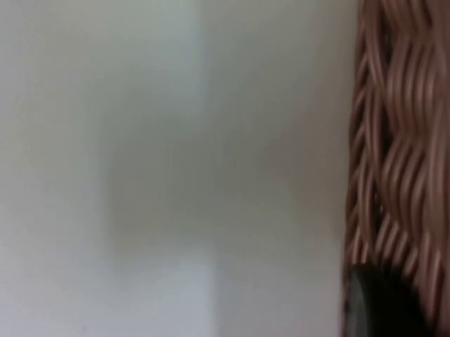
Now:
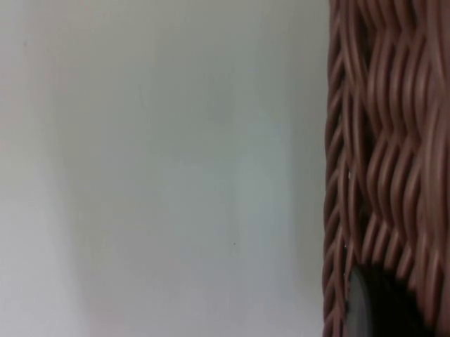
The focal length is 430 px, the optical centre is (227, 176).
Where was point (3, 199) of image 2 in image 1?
out of view
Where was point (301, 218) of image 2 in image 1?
out of view
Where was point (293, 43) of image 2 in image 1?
out of view
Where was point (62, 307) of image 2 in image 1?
out of view
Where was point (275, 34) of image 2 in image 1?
out of view
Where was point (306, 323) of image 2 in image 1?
out of view
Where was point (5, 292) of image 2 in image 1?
out of view
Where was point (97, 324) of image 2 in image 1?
out of view
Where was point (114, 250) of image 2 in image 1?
out of view
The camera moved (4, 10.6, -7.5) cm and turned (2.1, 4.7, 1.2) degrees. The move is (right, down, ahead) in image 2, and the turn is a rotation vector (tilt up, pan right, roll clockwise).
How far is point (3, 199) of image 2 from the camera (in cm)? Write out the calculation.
Match in image 1: out of view, so can't triangulate
Estimated depth ≈ 17.7 cm
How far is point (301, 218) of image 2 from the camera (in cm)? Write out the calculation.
Match in image 1: out of view, so can't triangulate
Estimated depth ≈ 22.5 cm
